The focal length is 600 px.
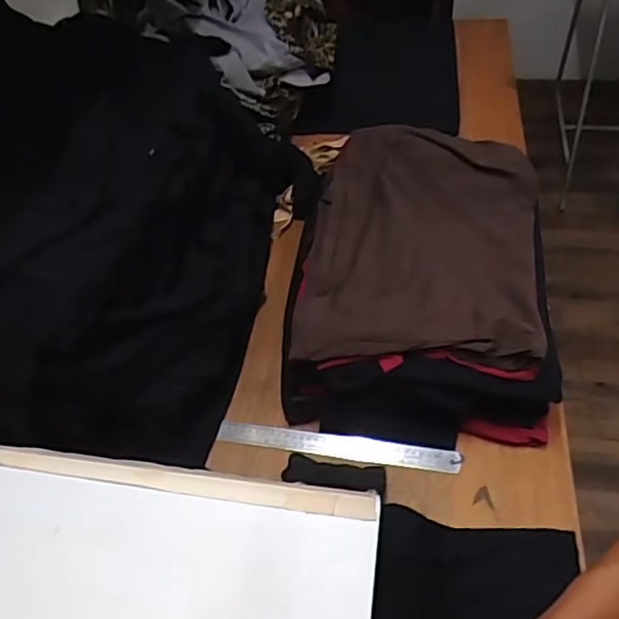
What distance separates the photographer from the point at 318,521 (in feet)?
1.840

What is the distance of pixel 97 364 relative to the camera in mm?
678

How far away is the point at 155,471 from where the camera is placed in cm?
60.8

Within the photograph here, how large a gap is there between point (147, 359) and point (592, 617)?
532mm

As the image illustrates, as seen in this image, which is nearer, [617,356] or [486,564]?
[486,564]

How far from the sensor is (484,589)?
2.168 ft

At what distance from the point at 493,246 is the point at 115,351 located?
57.4 centimetres

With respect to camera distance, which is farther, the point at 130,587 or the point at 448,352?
the point at 448,352

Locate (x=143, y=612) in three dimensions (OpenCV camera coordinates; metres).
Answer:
(-0.143, 0.261, 0.513)

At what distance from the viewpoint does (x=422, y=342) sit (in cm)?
72.9

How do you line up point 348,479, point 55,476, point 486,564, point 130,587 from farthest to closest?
point 348,479
point 486,564
point 55,476
point 130,587

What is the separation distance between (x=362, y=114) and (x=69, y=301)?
3.349 feet

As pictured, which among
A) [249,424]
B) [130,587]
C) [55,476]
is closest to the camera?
[130,587]

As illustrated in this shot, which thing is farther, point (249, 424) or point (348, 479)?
point (249, 424)

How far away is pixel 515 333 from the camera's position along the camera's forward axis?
2.368ft

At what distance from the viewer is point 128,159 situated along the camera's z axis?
0.725m

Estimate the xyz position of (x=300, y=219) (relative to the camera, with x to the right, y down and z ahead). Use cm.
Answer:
(-1.7, -16.3, 108.0)

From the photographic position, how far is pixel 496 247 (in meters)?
0.916

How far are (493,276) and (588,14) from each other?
1662 mm

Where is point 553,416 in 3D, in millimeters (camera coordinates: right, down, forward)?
(319, 140, 781)

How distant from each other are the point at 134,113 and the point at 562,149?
1931mm

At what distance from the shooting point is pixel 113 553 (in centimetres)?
55.0

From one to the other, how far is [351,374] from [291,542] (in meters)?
0.260
